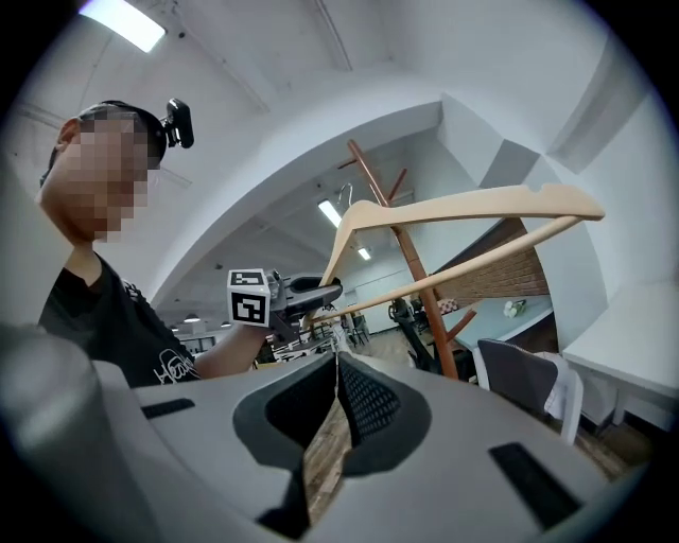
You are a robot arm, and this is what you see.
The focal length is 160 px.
Query: Say which is nearer to the lens: the spot at pixel [335, 213] or the spot at pixel [282, 227]. Answer in a sentence.
Result: The spot at pixel [335, 213] is closer.
Query: Order the spot at pixel [397, 318] and the spot at pixel [386, 274] by distance to the camera: which is closest? Answer in a sentence.
Result: Pretty sure it's the spot at pixel [397, 318].
Query: distance from camera to the spot at pixel [321, 221]? Tell me briefly.
Result: 3.5 m.
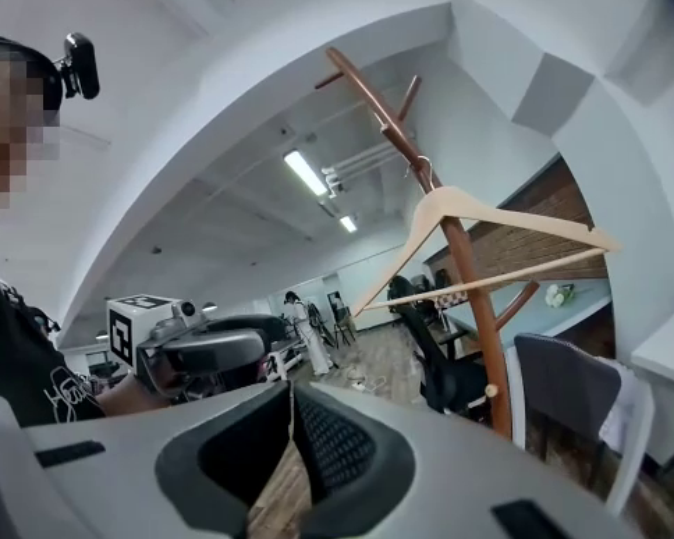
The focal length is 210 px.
Query: Say which is nearer to the lens: the spot at pixel [212, 222] or the rack seen at [485, 318]. Answer in a sentence.
Result: The rack seen at [485, 318] is closer.
Query: Order the spot at pixel [364, 153] and the spot at pixel [224, 351] by distance to the camera: which is closest? Answer in a sentence.
Result: Pretty sure it's the spot at pixel [224, 351].
Query: distance from camera to the spot at pixel [467, 237]? Tell me briefly.
Result: 0.3 m.
